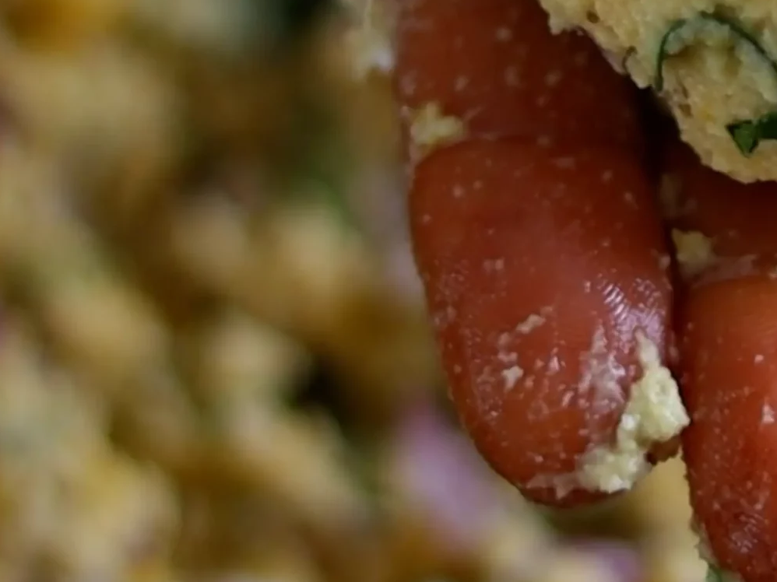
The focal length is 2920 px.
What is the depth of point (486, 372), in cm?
21.3
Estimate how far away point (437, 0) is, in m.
0.23
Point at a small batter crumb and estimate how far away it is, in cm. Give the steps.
Location: (637, 426)
Edge pixels: (602, 492), (668, 366)
Size in the image = √((668 - 602)² + (492 - 366)²) = 142 px
True size ≈ 1.0 cm
Depth = focal length · true size / size in the image = 2920 · 1.0 / 142 = 20.6 cm
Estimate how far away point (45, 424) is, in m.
0.28
